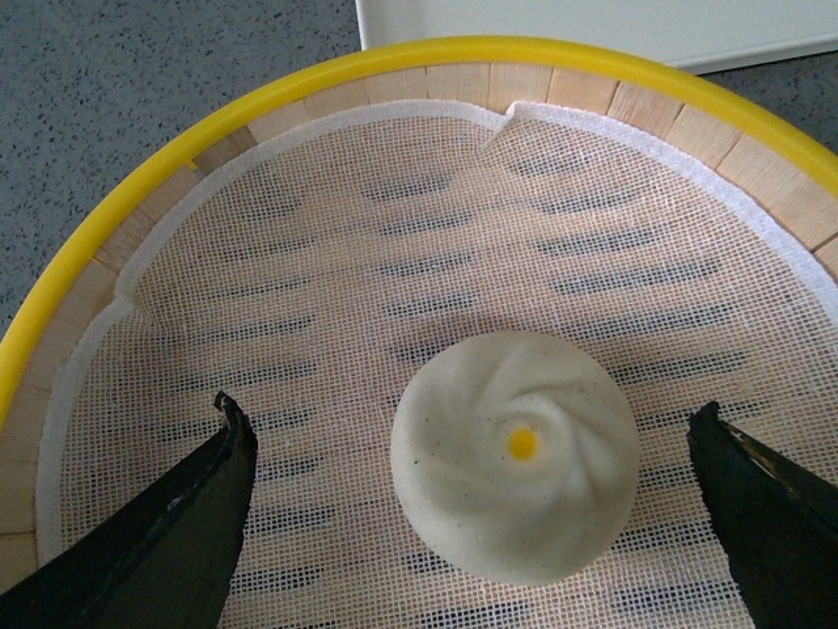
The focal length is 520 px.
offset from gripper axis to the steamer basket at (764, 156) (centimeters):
8 right, then 4 up
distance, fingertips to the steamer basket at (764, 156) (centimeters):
10
